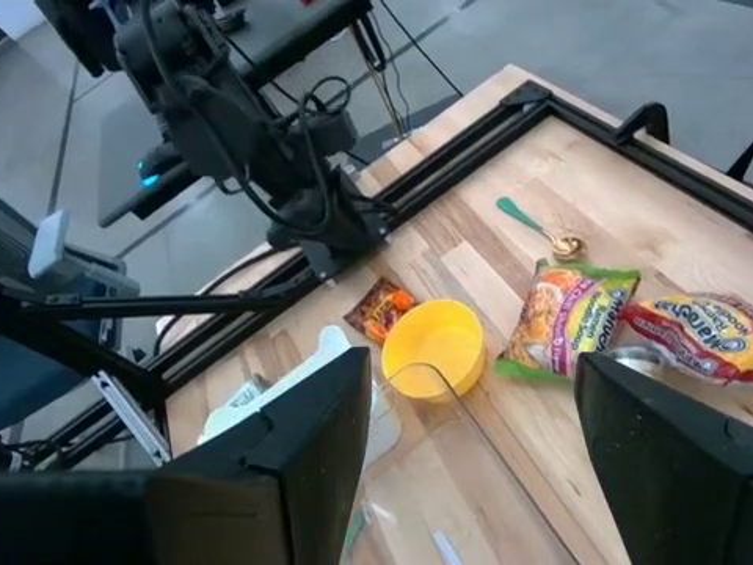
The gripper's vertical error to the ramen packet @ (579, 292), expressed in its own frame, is 0.137 meters down.
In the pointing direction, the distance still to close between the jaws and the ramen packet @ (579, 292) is 0.395 meters.
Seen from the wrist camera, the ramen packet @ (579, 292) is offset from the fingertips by 0.145 meters right.
